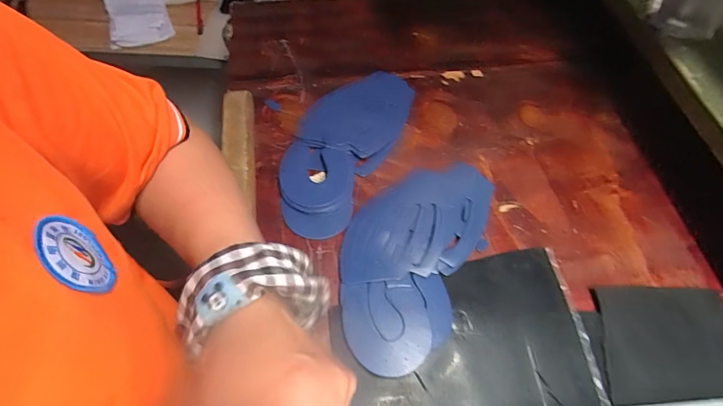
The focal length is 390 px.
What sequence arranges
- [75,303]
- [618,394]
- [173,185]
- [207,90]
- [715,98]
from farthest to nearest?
[207,90] > [715,98] > [618,394] > [173,185] > [75,303]

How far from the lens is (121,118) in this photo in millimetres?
253

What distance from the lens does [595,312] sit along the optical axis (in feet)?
1.28

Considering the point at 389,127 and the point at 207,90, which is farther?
the point at 207,90

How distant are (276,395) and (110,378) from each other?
2.96 inches

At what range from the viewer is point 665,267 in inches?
16.72

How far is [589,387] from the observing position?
354 millimetres

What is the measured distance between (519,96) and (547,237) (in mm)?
213

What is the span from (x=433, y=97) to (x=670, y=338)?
14.66 inches

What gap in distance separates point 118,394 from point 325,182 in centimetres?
29.7

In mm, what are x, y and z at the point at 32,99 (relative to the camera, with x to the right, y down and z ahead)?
(-171, -54, 201)

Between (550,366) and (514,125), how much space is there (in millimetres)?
298

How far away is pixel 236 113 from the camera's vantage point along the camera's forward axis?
455 millimetres

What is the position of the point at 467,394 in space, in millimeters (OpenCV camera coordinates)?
(94, 170, 343)

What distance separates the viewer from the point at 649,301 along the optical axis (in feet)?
1.29

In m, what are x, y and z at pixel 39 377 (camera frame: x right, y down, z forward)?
(-0.131, 0.071, 0.157)

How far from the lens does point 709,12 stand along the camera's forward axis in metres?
0.38

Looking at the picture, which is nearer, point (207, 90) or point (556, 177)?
point (556, 177)

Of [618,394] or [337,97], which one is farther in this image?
[337,97]

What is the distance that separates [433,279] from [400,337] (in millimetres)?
70

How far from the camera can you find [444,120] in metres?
0.51

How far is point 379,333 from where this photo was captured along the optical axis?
0.36 m

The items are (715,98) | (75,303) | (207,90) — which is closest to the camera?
(75,303)
